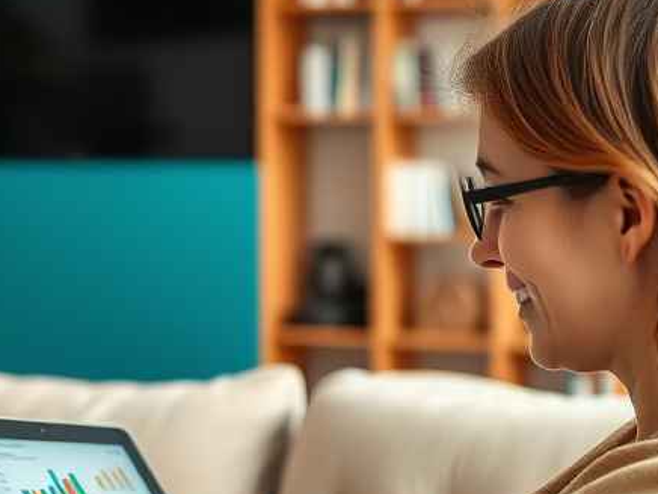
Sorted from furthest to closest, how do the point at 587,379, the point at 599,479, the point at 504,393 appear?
1. the point at 587,379
2. the point at 504,393
3. the point at 599,479

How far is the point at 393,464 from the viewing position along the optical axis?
2.07 m

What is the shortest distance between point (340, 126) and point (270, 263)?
60 centimetres

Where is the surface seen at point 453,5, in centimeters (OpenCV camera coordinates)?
(37, -71, 478)

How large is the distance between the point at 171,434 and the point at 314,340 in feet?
8.69

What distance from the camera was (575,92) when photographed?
3.54 feet

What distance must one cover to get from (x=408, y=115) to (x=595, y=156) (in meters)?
3.73

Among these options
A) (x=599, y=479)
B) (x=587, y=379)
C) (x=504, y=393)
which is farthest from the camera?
(x=587, y=379)

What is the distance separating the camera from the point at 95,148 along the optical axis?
491 centimetres

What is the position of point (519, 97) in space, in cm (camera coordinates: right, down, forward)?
(13, -10, 111)

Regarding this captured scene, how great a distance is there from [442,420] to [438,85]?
285 centimetres

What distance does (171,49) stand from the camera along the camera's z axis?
487cm

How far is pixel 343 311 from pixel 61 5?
131 cm

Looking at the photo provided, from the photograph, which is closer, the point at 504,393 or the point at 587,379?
the point at 504,393

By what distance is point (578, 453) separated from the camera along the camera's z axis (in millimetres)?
1980

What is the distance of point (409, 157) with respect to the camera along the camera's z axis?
5.05 m

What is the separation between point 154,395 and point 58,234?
2633 millimetres

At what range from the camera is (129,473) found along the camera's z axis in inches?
56.8

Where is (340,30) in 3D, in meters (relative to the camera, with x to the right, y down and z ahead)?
(0.03, -0.69, 5.13)

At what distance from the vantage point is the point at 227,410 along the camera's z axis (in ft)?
7.33

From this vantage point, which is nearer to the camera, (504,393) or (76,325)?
(504,393)

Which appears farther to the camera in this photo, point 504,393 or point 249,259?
point 249,259

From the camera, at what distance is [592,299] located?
3.67 feet
